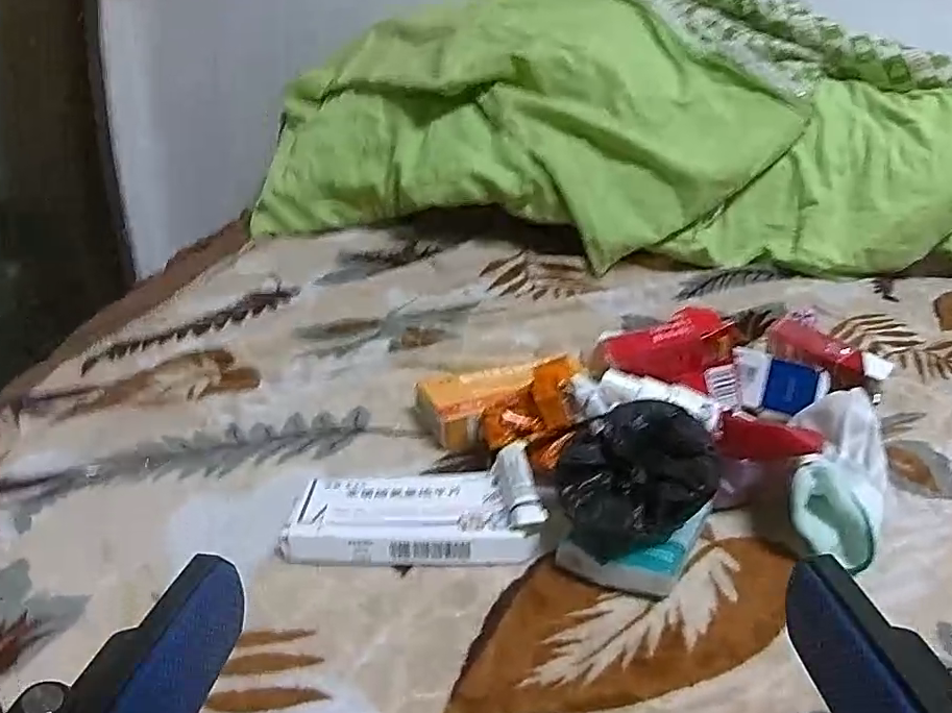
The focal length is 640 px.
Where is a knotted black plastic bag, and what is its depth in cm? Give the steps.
Pixel: (642, 467)
Opposite edges: (560, 502), (713, 446)
Size in the image = sqrt((713 - 560)^2 + (502 - 446)^2) = 163 px
Actual size ≈ 7.0 cm
Distance = focal length * actual size / size in the image = 640 * 7.0 / 163 = 27.5 cm
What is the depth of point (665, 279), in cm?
63.7
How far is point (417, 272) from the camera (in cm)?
64.6
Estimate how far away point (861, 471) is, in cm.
29.3
